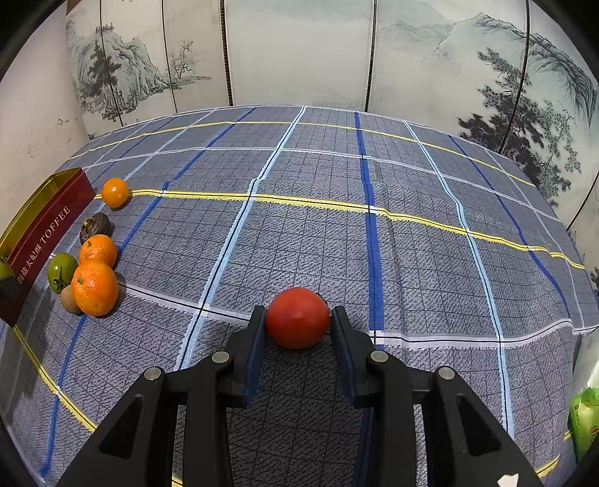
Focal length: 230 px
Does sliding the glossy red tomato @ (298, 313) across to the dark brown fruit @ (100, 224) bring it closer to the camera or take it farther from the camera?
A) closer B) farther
B
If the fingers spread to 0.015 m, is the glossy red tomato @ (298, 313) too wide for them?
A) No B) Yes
B
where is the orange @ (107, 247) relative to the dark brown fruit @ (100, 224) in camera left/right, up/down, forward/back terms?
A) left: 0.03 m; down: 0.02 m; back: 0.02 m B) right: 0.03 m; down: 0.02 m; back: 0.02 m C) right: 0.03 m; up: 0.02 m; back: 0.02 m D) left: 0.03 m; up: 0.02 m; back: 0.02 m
B
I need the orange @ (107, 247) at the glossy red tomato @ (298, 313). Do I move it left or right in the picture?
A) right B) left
A
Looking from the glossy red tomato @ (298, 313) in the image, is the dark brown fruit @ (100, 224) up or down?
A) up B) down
A
